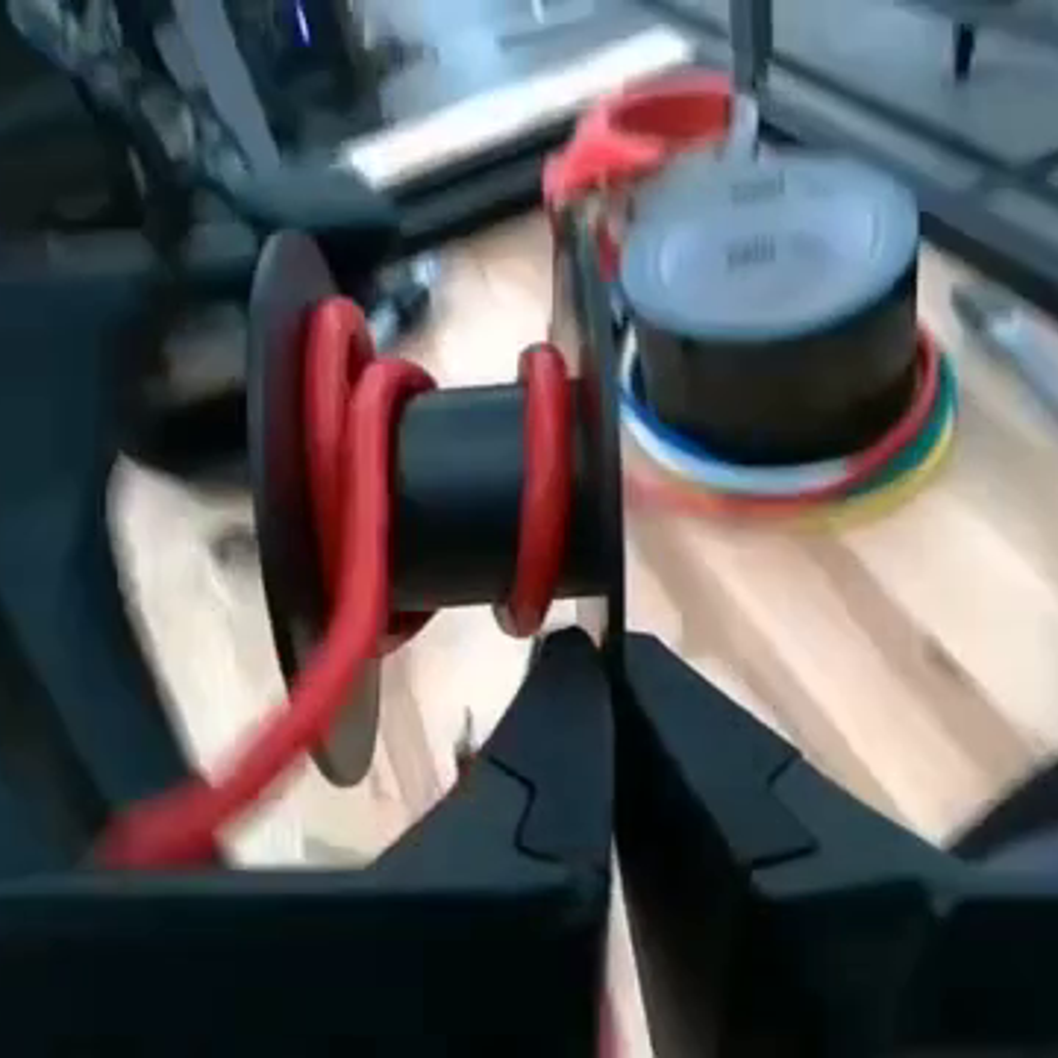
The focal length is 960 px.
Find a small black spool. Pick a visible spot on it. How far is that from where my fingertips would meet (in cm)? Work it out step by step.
Where the fingertips would meet: at (605, 684), depth ~ 10.9 cm
Small black spool: at (768, 254), depth ~ 34.7 cm
Ahead = object depth - fingertip depth = 34.7 - 10.9 = 23.8 cm
Right of the fingertips ~ 8.3 cm
Down from the fingertips ~ -11.6 cm
Total distance = sqrt(ahead**2 + right**2 + down**2) = sqrt(23.8**2 + 8.3**2 + (-11.6)**2) = 27.7 cm
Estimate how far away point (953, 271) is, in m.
0.43
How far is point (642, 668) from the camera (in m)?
0.09
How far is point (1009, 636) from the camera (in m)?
0.30
